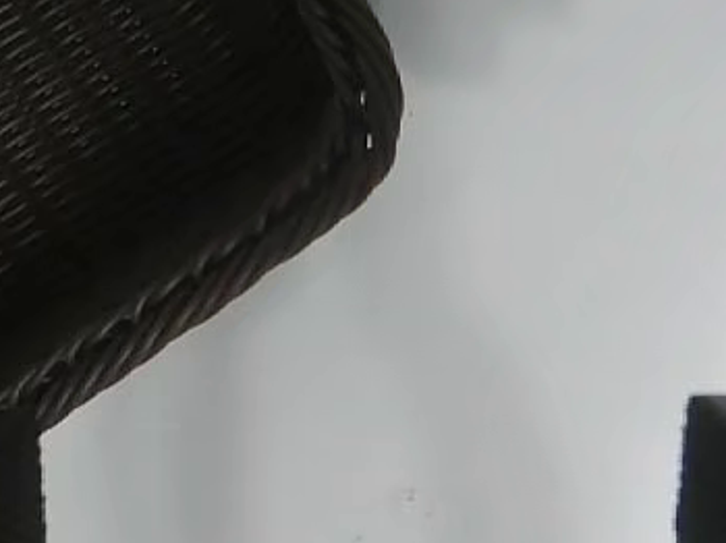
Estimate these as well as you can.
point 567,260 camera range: 32.0 centimetres
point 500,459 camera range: 32.7 centimetres
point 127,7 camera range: 34.1 centimetres
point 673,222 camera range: 31.3 centimetres
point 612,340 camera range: 31.8 centimetres
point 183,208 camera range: 33.9 centimetres
